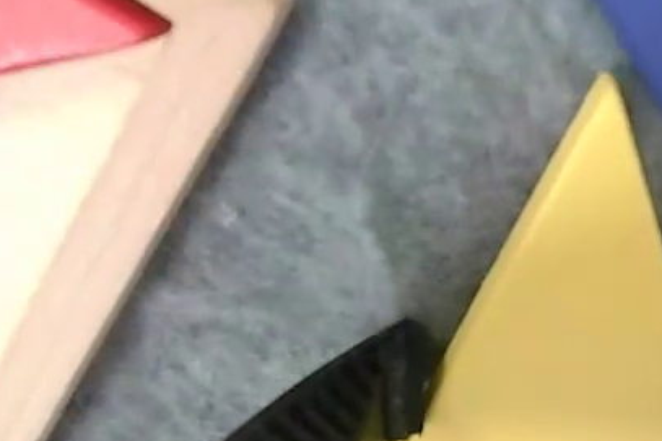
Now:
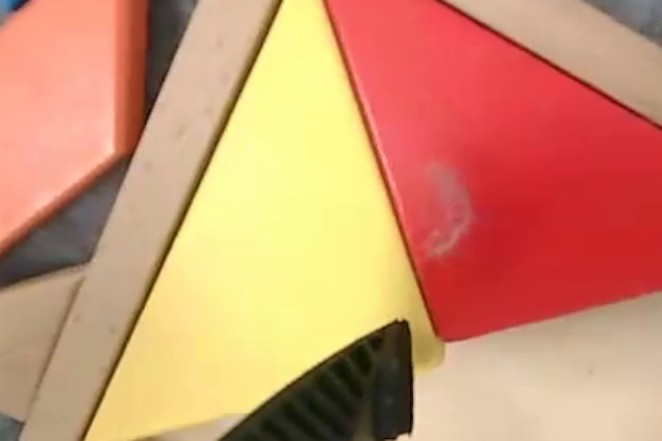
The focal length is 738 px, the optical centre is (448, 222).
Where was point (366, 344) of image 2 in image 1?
on the gripper
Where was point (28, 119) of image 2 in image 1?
out of view
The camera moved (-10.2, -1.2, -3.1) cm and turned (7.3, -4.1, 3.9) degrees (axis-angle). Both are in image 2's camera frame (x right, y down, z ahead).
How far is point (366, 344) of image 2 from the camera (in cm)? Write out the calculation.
Match in image 1: it moves with the camera, so can't triangulate
Estimated depth ≈ 11.8 cm
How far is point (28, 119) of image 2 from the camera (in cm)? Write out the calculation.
Match in image 1: out of view, so can't triangulate
Estimated depth ≈ 12.7 cm
